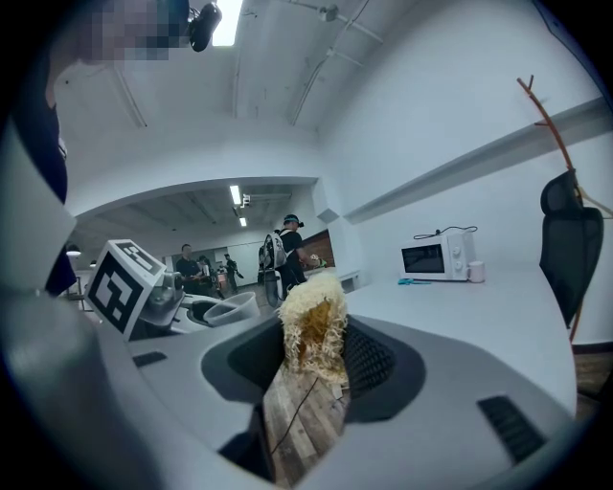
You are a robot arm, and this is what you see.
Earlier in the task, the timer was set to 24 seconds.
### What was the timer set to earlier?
24 seconds

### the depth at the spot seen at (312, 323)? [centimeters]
8.6 centimeters.

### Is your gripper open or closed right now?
It is open, with its jaws apart and a shaggy, pale yellow thing between them.

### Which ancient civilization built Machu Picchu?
The Inca

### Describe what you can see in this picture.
A wide-angle view of a white-walled room shows a shaggy yellowish object between grey gripper jaws, with a white table, a microwave, a black-backed chair and a few people in the background.

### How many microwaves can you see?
Just one

